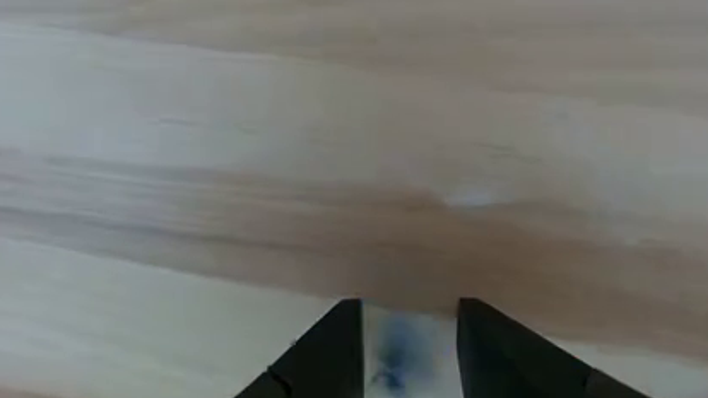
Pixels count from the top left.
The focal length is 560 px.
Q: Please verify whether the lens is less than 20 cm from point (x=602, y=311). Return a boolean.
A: true
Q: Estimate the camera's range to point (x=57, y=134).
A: 12 cm
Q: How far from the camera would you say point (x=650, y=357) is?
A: 11 cm
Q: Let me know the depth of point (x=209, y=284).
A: 12 cm
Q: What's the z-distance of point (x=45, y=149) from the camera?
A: 12 cm
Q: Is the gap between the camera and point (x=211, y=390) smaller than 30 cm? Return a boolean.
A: true
